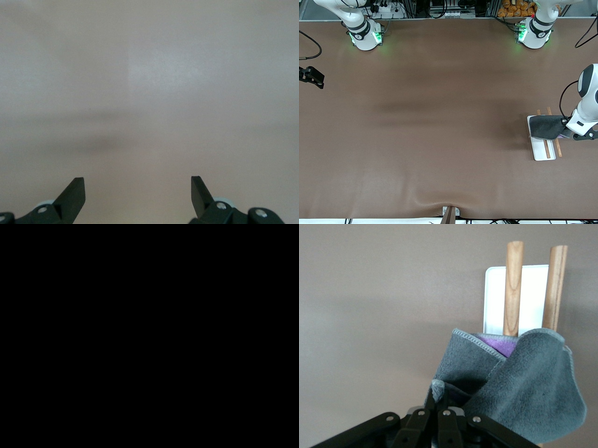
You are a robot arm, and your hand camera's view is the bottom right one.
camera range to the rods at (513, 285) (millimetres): 165
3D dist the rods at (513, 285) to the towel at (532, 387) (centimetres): 10
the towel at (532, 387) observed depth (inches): 7
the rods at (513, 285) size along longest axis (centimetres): 9
